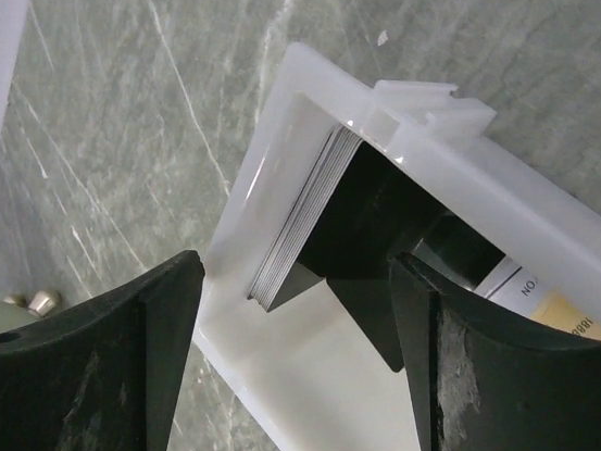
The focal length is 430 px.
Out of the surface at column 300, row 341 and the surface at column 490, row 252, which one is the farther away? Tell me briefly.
the surface at column 300, row 341

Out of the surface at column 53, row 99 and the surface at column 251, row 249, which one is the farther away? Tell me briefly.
the surface at column 53, row 99

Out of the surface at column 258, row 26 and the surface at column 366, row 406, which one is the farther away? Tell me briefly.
the surface at column 258, row 26

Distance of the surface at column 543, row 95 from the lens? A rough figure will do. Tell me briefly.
Looks like 14cm.

